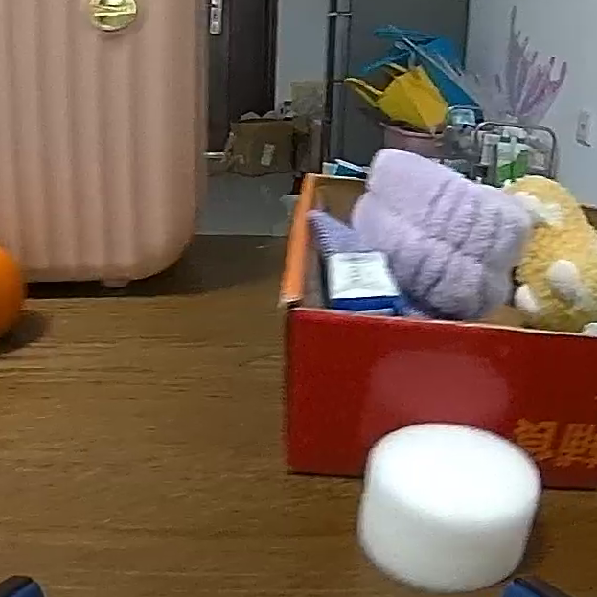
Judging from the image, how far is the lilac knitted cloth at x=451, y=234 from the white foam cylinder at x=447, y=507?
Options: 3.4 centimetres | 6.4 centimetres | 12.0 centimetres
12.0 centimetres

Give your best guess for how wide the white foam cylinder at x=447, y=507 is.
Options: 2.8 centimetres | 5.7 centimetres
5.7 centimetres

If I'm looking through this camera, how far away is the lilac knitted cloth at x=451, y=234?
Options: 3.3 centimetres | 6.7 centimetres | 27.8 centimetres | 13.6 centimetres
27.8 centimetres

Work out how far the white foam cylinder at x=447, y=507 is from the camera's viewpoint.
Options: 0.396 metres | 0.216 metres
0.216 metres

